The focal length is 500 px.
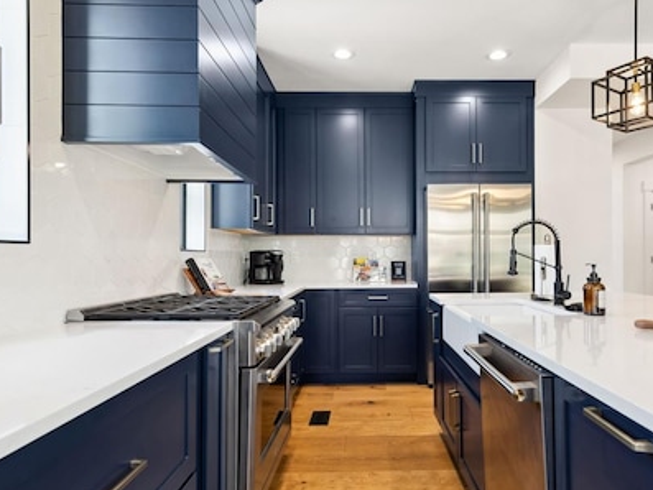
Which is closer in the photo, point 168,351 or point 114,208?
point 168,351

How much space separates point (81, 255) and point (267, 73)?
2.78 m

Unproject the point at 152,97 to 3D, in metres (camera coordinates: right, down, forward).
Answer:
(-0.64, -0.55, 1.98)

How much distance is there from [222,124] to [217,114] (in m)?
0.09

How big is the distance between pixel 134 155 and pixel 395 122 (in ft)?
9.52

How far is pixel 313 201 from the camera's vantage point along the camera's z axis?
186 inches

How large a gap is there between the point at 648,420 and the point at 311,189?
4.14 meters

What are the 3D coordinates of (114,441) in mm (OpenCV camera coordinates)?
(-434, 408, 1064)

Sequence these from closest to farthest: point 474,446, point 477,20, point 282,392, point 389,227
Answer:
point 474,446
point 282,392
point 477,20
point 389,227

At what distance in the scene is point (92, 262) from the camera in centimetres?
210

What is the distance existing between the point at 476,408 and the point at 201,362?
1.08 metres

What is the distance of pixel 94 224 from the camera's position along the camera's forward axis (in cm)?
212

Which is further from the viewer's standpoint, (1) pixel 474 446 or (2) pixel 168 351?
(1) pixel 474 446

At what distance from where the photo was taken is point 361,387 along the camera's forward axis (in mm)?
4350

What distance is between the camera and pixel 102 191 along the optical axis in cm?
220

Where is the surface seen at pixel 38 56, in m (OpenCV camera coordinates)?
(-1.00, -0.65, 1.89)

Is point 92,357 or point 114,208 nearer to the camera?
point 92,357

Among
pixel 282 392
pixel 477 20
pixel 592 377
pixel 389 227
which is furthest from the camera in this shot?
pixel 389 227

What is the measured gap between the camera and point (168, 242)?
9.55 ft

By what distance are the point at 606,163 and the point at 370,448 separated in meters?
3.23

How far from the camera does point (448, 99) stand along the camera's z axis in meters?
4.44

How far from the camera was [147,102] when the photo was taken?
1979mm

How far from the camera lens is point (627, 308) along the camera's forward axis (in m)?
1.96
